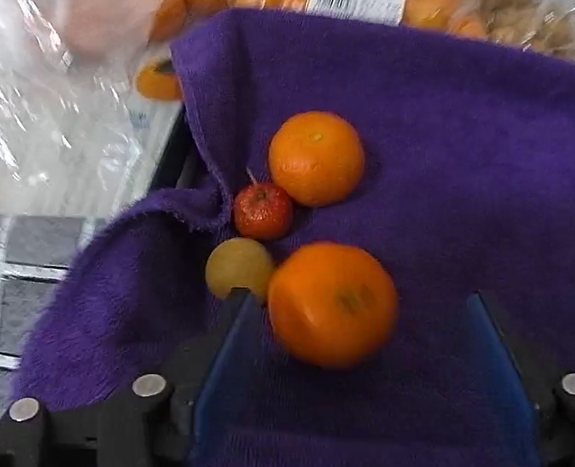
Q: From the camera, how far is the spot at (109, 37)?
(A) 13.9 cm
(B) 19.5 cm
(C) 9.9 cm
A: (B)
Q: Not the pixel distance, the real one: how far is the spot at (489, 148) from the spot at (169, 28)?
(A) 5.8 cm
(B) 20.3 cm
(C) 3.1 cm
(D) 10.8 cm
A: (B)
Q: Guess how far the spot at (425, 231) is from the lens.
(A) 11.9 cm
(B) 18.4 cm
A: (B)
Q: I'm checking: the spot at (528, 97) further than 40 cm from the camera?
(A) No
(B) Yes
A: (A)
